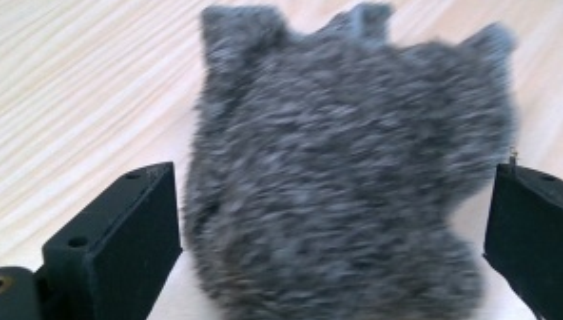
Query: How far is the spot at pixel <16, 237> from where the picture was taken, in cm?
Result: around 17.4 centimeters
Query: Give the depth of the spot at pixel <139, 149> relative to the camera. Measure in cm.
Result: around 19.4 centimeters
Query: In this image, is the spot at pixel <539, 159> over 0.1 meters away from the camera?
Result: yes
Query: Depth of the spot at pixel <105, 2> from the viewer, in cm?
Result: around 25.8 centimeters
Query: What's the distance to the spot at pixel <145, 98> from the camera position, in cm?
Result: around 21.2 centimeters
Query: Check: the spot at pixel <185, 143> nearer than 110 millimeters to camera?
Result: no
